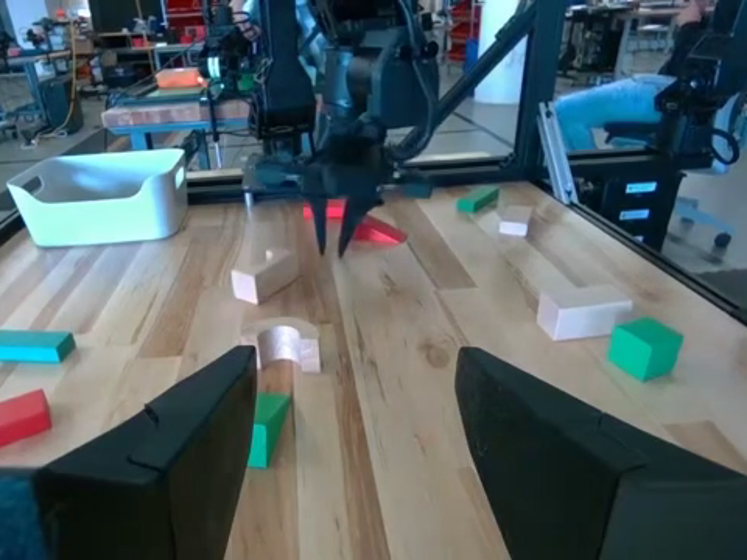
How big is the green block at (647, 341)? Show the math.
Physical span ≈ 4.2 cm
Edge pixels: (631, 374), (657, 322)
Apparent span = √((657 − 631)² + (374 − 322)²) = 58 px
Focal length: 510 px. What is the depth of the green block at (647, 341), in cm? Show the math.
Distance = focal length × physical span / apparent span = 510 × 4.2 / 58 = 36.9 cm
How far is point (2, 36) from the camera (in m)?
4.03
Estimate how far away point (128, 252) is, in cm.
59.8
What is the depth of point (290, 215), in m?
0.68
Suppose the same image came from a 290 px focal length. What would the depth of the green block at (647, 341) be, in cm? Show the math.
Distance = focal length × physical span / apparent span = 290 × 4.2 / 58 = 21.0 cm
